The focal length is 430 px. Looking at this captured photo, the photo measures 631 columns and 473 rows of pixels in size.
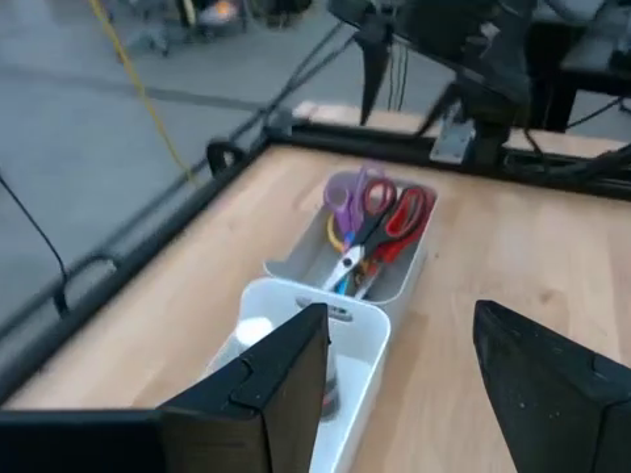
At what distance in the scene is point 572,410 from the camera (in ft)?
0.200

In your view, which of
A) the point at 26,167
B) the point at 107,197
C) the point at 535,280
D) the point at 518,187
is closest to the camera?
the point at 535,280

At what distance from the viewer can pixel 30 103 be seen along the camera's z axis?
3331 mm

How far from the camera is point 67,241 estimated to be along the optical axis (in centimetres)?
202.7

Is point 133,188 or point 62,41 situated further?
point 62,41

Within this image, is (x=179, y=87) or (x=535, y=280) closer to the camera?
(x=535, y=280)

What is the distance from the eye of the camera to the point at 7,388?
42.4cm

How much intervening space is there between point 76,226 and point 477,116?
80.23 inches

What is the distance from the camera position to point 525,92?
12.85 inches

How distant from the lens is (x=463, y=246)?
517 mm

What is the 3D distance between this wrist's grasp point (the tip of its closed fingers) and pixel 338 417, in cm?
29.6

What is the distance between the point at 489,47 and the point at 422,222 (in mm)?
191

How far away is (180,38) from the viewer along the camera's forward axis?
4138mm

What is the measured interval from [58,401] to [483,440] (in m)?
0.388

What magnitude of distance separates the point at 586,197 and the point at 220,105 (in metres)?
2.790

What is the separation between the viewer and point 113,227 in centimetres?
206.9

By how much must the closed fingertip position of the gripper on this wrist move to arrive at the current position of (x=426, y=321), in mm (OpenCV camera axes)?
(96, 69, 331)

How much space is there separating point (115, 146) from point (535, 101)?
250.1 centimetres

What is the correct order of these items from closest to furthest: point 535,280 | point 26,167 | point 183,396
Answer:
point 183,396 → point 535,280 → point 26,167

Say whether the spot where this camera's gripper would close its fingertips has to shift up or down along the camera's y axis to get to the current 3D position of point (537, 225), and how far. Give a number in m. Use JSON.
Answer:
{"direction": "up", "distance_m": 0.035}

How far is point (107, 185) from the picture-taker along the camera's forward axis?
2.362 m

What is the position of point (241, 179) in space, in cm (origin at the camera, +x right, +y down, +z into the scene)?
(-11.4, -8.9, 68.4)

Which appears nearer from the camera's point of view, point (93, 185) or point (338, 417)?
point (338, 417)

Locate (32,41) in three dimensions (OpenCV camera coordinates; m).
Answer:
(-2.780, -1.929, 4.496)

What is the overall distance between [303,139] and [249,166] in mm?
102

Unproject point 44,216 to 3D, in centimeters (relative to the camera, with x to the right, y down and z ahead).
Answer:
(-131.3, -9.8, 220.4)

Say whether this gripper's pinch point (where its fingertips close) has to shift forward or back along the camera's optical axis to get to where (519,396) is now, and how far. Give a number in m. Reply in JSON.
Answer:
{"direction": "back", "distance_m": 0.030}
